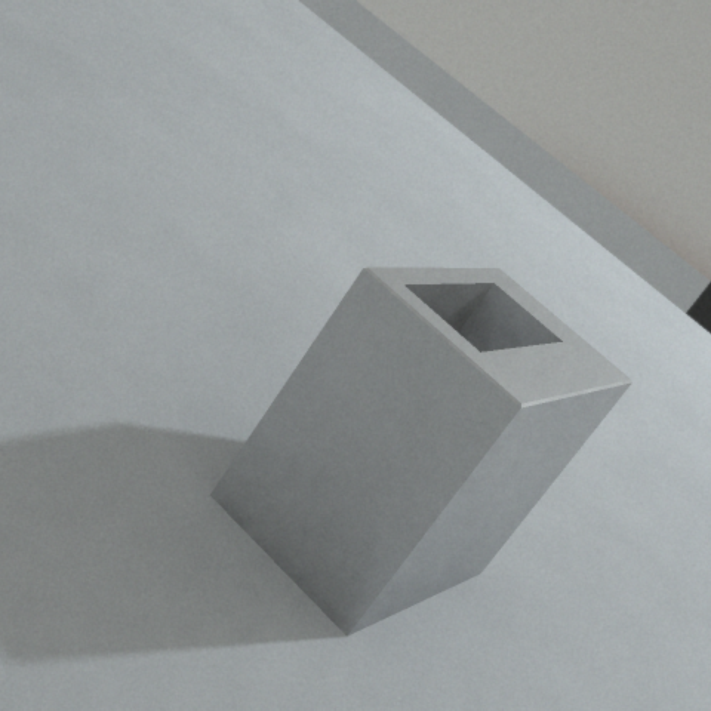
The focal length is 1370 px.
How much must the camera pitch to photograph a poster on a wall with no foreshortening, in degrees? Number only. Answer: 20
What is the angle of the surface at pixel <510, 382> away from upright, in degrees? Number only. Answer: 89
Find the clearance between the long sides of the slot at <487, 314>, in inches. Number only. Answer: 0.8
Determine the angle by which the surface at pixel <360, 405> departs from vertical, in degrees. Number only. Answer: 0
